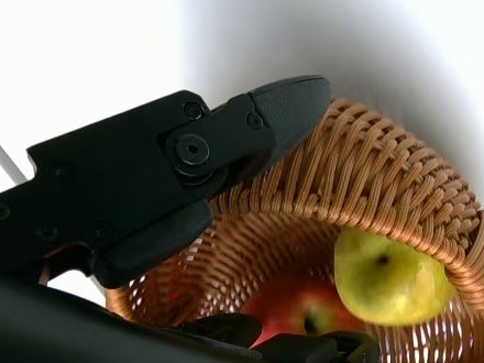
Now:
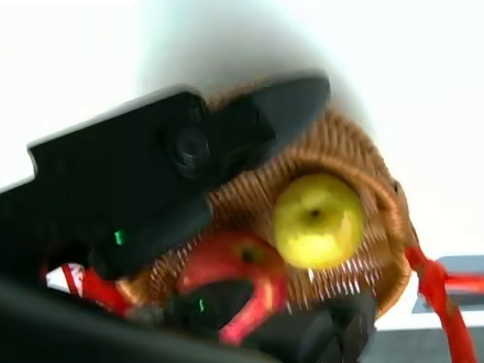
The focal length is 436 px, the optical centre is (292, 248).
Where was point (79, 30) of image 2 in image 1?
[104, 54]
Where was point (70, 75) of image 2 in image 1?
[109, 103]
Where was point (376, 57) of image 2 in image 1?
[462, 36]
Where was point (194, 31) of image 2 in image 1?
[216, 36]
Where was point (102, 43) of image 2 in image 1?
[129, 65]
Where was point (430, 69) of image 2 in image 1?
out of view
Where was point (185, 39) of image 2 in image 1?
[208, 47]
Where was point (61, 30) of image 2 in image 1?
[88, 56]
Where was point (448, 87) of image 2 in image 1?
out of view
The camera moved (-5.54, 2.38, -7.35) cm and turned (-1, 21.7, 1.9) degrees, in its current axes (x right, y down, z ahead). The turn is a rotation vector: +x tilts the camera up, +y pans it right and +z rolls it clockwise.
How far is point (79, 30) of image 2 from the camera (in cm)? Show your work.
Match in image 1: (104, 54)
Lens distortion: small
With the camera's turn undone = (104, 54) rotated by (1, -21.7, -1.9) degrees = (-158, -5)
Parallax in x = -158 - 79 = -237 px
Pixels from centre = -158 - 292 = -450 px
Depth = (focal length * move right - pixels from centre * move ahead) / parallax = (436 * (-5.54) - (-450) * (-7.35)) / (-237) = (-2415.44 - 3307.5) / (-237) = -5722.94 / (-237) = 24.1 cm
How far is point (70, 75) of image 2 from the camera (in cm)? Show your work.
Match in image 1: (109, 103)
Lens distortion: small
With the camera's turn undone = (109, 103) rotated by (1, -21.7, -1.9) degrees = (-146, 61)
Parallax in x = -146 - 70 = -216 px
Pixels from centre = -146 - 292 = -438 px
Depth = (focal length * move right - pixels from centre * move ahead) / parallax = (436 * (-5.54) - (-438) * (-7.35)) / (-216) = (-2415.44 - 3219.3) / (-216) = -5634.74 / (-216) = 26.1 cm
